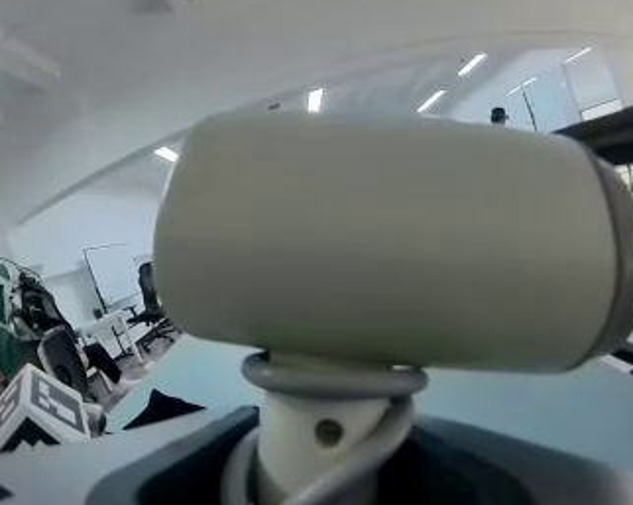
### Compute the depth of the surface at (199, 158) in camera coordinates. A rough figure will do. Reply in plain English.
Depth: 8 cm.

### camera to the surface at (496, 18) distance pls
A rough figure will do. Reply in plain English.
Somewhere near 255 cm.

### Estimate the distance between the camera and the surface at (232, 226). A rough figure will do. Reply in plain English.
About 7 cm.

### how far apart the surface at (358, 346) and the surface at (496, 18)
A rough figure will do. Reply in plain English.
Just about 417 cm.

